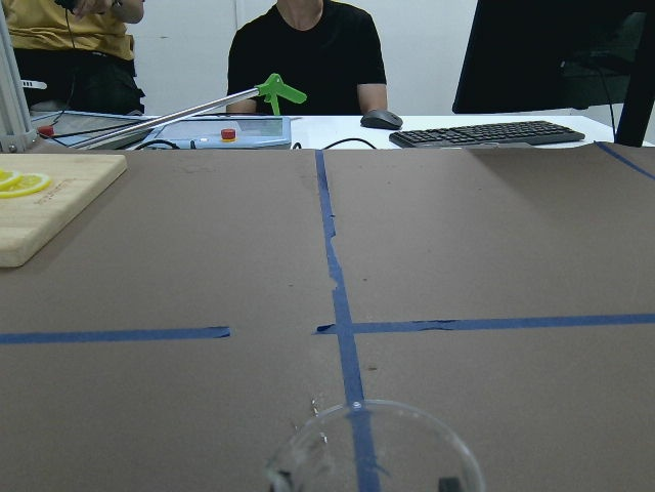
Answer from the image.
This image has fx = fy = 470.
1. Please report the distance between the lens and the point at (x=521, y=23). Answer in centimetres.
Around 66.5 centimetres.
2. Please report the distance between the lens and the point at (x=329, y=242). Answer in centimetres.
Around 40.6 centimetres.
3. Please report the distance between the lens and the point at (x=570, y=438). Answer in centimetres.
Around 22.8 centimetres.
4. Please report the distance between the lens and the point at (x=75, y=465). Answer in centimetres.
Around 20.9 centimetres.
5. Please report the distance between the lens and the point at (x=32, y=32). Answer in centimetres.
Around 144.7 centimetres.
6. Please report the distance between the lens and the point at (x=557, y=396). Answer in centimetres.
Around 25.1 centimetres.
